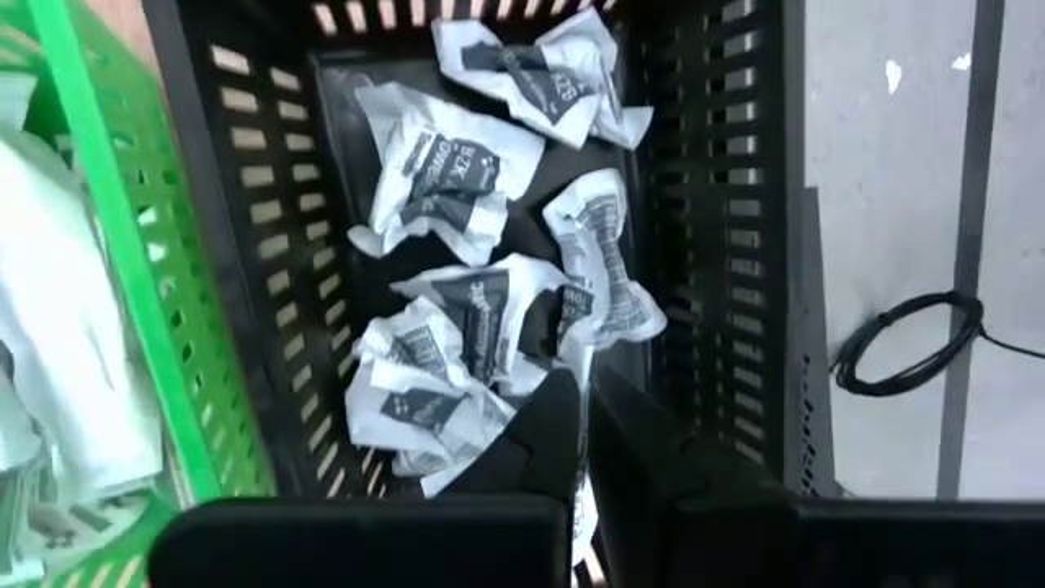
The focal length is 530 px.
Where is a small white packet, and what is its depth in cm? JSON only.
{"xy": [590, 203], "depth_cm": 14.5}
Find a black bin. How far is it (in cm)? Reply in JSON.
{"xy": [255, 56], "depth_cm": 10.4}
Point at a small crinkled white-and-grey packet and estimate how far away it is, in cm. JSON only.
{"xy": [549, 79], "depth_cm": 13.0}
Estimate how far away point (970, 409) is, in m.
1.20
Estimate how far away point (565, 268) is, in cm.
14.7
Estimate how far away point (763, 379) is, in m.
0.13
